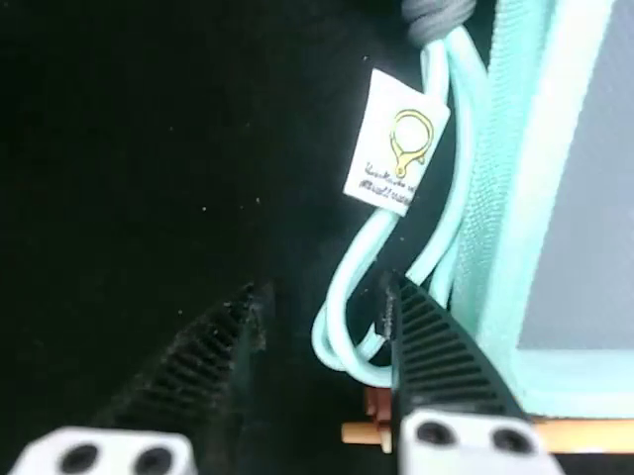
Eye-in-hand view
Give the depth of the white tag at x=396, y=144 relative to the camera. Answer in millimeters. I'd estimate 100 mm.
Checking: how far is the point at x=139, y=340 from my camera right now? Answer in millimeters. 127 mm, roughly.
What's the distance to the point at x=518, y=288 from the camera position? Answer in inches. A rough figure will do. Its depth is about 4 in.
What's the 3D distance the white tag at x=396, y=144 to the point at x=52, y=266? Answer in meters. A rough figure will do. Roughly 0.10 m.
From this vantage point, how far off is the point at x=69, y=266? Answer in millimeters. I'd say 122 mm.
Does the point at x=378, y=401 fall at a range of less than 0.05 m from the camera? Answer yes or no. no
